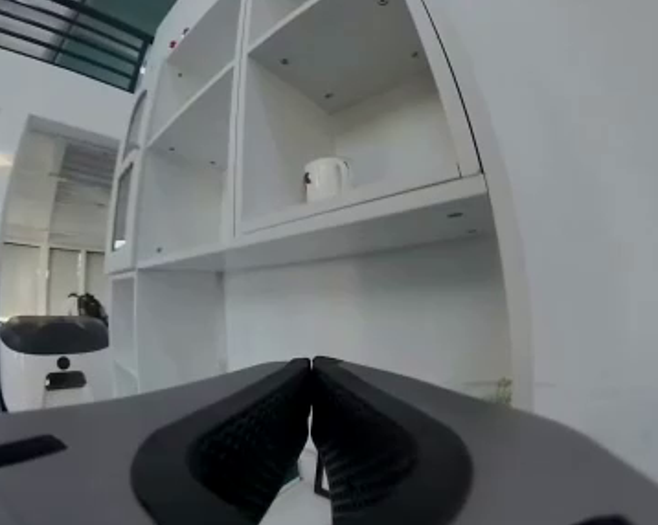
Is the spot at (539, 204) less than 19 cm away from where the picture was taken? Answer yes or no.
No

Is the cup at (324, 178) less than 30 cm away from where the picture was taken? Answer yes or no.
No

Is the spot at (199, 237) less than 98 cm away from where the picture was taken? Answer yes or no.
Yes

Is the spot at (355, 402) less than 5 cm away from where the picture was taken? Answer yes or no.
No

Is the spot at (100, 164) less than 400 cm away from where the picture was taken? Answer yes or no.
Yes

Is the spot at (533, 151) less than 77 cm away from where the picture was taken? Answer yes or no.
Yes

